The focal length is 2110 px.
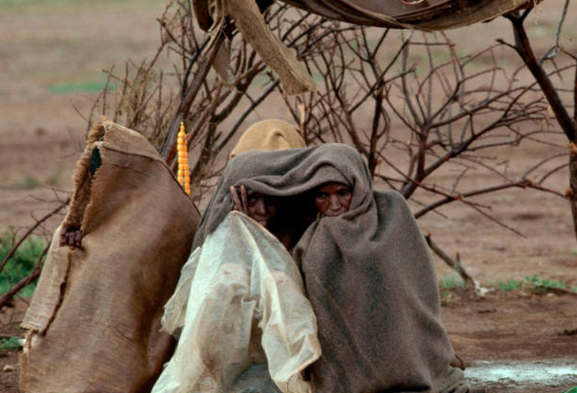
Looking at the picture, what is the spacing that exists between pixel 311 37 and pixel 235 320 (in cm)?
481

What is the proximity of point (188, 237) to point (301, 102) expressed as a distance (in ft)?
11.2

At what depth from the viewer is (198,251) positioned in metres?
9.56

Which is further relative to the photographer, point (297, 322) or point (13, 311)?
point (13, 311)

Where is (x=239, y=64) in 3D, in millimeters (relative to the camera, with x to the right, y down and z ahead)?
(-312, -834, 13355)

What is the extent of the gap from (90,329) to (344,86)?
4337 mm

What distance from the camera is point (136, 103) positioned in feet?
40.9

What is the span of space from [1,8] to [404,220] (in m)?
52.0

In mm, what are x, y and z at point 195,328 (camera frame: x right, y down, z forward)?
(-396, 562, 8987)

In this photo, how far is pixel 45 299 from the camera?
970cm

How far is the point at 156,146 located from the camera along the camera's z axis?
490 inches

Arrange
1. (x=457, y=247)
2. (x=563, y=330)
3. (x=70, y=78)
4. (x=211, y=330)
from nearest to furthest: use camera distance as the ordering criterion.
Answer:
(x=211, y=330)
(x=563, y=330)
(x=457, y=247)
(x=70, y=78)

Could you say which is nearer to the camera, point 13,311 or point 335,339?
point 335,339

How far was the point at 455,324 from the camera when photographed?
1393 centimetres

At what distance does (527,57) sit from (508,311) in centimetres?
333

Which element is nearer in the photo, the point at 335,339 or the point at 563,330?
the point at 335,339

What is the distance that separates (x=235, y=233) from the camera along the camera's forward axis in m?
9.35

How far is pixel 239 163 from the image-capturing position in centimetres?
978

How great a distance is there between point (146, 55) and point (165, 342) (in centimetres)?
3311

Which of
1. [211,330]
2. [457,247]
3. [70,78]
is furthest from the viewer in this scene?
[70,78]

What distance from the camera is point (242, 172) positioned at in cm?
972

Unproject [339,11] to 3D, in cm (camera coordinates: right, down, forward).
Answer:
(25, -91, 1034)

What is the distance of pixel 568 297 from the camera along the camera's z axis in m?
15.5
